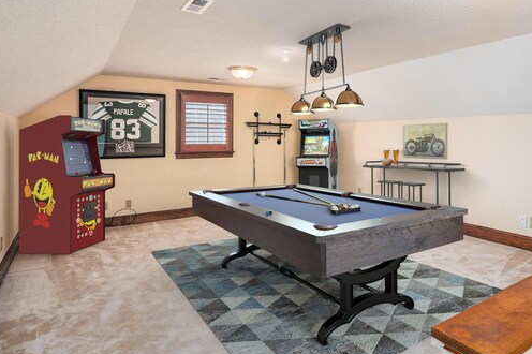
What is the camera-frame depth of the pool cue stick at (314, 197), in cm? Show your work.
Edges: (292, 188), (334, 205)
Real size parallel to the image plane ~ 42.4 cm
Apparent size = sqrt((334 - 292)**2 + (205 - 188)**2) = 45 px
Focal length ~ 370 px
Distance = focal length * real size / apparent size = 370 * 42.4 / 45 = 348.6 cm
